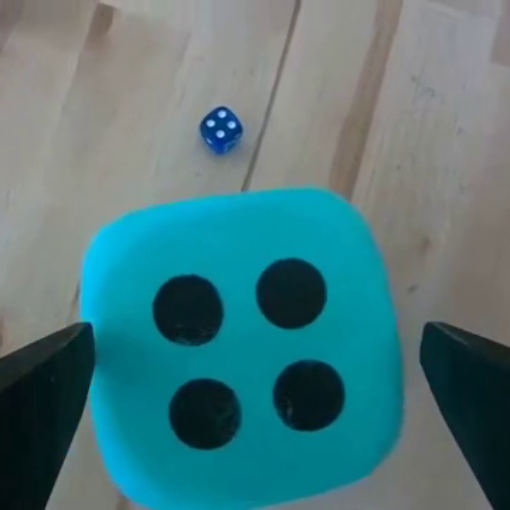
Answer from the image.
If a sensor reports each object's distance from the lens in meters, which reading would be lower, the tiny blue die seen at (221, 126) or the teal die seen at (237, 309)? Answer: the teal die
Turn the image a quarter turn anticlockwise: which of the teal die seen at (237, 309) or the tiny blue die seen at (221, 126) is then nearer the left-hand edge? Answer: the tiny blue die
